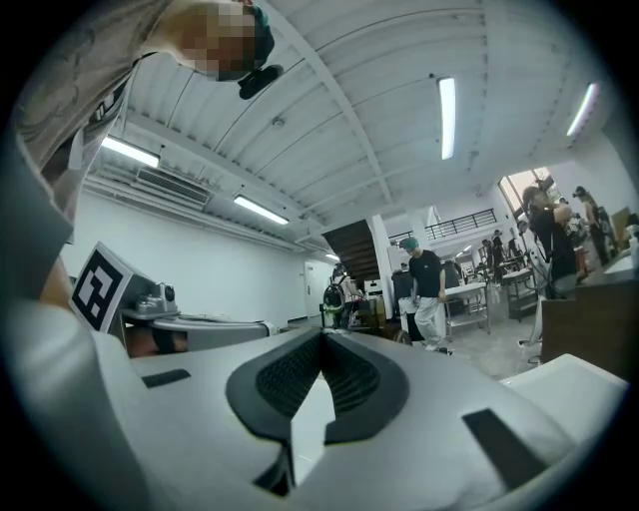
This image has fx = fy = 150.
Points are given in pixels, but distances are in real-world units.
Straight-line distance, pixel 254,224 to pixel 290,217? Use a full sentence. Measured point to point, pixel 254,224 and pixel 290,217 are 0.93 m apart.
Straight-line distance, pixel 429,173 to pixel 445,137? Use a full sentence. Measured point to point, pixel 429,173 and pixel 445,137 are 1.19 m apart.
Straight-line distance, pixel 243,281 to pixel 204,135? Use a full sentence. Measured point to point, pixel 243,281 and pixel 204,135 are 2.85 m apart.
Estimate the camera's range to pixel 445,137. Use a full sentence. Pixel 445,137 sits 1.22 m from the camera.
